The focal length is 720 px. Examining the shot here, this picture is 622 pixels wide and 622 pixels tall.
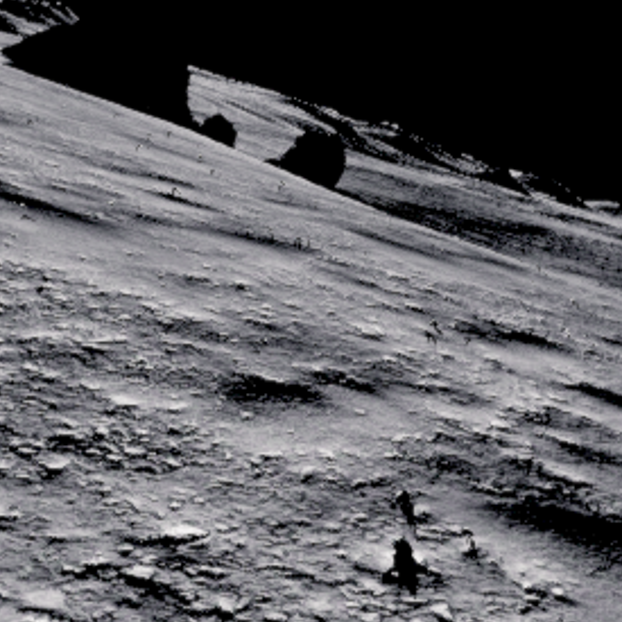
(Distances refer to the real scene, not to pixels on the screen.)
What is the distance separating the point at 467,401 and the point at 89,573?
207cm

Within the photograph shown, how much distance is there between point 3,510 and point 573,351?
166 inches

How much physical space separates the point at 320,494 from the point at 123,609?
0.75 m

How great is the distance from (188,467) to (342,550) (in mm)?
518

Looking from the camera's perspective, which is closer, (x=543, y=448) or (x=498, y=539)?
(x=498, y=539)

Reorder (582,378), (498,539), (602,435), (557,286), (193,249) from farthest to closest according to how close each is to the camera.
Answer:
(557,286) > (193,249) > (582,378) > (602,435) > (498,539)

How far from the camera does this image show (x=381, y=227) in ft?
29.3

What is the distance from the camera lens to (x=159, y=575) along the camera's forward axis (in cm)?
159

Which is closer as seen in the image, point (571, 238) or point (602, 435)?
point (602, 435)

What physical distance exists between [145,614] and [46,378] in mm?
1146

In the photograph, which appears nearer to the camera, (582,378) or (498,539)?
(498,539)

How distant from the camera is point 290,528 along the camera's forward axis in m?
1.89

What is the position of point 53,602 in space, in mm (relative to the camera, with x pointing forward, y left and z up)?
(1446, 493, -574)

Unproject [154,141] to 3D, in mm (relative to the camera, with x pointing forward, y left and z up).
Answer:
(11066, 2173, 2405)

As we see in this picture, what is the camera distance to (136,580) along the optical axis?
1561 mm

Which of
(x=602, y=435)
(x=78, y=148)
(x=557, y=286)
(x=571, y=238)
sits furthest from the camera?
(x=571, y=238)

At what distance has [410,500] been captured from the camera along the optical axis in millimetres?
2184

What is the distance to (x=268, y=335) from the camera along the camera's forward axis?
3.44 meters

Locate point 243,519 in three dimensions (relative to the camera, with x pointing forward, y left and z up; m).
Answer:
(1.88, 0.17, -0.55)

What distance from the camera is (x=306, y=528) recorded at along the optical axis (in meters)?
1.90

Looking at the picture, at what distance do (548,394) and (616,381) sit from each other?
1.04 metres

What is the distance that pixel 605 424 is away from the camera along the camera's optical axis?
3493 mm

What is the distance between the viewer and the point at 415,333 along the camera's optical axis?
423 cm
